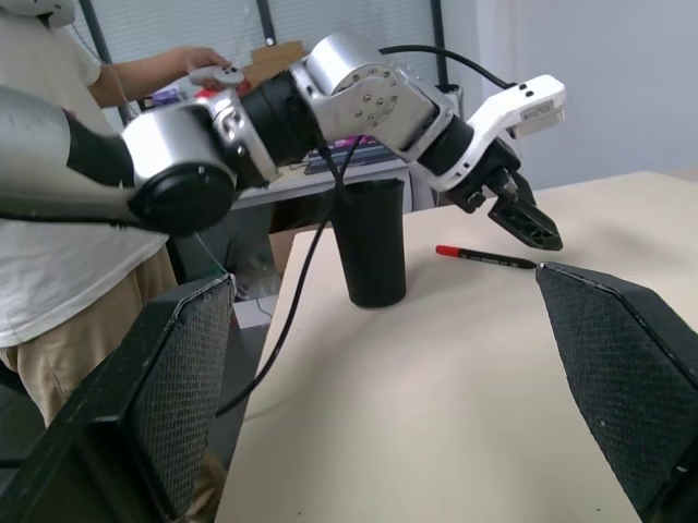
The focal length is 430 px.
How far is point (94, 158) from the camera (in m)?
0.257
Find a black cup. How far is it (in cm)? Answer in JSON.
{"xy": [357, 228], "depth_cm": 42.0}
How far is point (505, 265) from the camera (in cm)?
48.4
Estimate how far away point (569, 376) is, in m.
0.091
